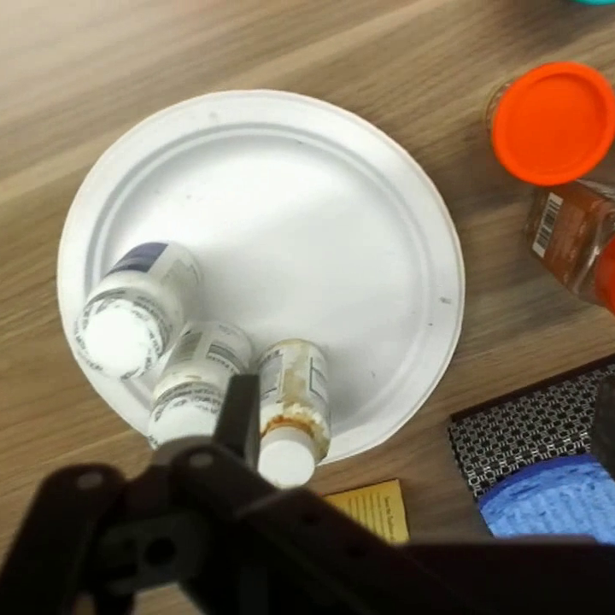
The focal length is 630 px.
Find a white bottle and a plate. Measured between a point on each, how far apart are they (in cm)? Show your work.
White bottle: pixel (139, 308), depth ≈ 27.3 cm
Plate: pixel (253, 176), depth ≈ 32.9 cm
Offset in the image plane ≈ 8.3 cm
Depth offset = 32.9 - 27.3 = 5.6 cm
Total distance = √(offset in the image plane² + depth offset²) = √(8.3² + 5.6²) = 10.0 cm
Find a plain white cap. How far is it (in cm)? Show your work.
Location: (120, 338)
Opposite edges: (89, 314), (155, 363)
Apparent size = √((155 - 89)² + (363 - 314)²) = 82 px
Real size ≈ 3.6 cm
Depth = focal length × real size / apparent size = 630 × 3.6 / 82 = 27.7 cm
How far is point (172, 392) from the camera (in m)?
0.295
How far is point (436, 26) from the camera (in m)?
0.302
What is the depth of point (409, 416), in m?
0.362
